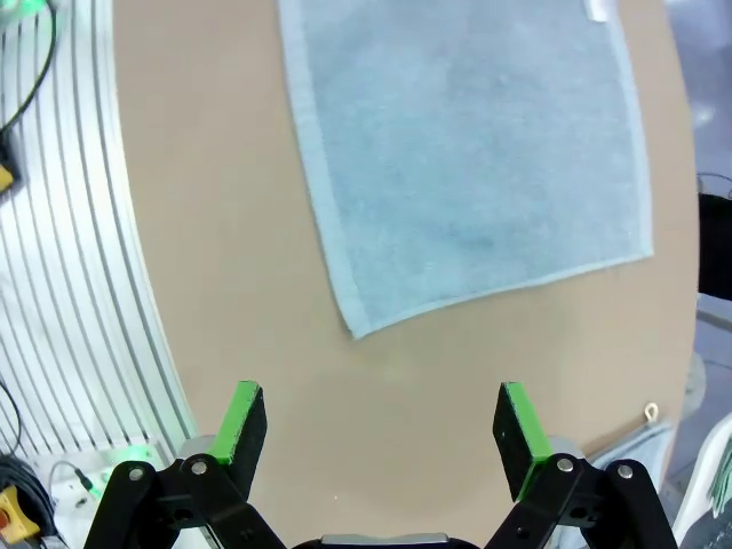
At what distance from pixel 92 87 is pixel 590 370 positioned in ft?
2.132

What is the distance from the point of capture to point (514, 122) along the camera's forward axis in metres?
0.325

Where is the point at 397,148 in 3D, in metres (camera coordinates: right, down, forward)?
(0.023, -0.107, 0.313)

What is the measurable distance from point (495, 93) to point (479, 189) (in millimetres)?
87

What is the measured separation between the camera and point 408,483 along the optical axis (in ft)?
1.260

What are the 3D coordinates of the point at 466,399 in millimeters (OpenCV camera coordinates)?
(93, 108, 374)

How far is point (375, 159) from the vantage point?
0.312 metres

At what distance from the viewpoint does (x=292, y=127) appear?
0.971ft

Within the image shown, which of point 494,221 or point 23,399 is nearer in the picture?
point 494,221

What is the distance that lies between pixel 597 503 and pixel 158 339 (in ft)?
1.560

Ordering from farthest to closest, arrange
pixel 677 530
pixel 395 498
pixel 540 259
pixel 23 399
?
pixel 677 530, pixel 23 399, pixel 395 498, pixel 540 259

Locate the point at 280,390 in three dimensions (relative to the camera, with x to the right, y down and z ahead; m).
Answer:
(-0.074, 0.089, 0.338)

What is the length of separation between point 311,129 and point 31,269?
0.400m

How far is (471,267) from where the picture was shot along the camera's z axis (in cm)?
34.5

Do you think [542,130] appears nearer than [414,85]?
No

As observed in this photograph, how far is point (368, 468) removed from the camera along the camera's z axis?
1.217ft

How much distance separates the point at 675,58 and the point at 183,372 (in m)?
0.633

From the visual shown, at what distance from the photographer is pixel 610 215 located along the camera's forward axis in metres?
0.363

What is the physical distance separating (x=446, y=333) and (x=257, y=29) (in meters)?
0.298

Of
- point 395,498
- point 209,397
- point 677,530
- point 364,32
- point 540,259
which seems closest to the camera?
point 364,32

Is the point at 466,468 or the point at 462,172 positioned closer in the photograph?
the point at 462,172

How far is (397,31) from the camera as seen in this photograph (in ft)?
0.960

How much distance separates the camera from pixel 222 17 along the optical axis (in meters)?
0.265
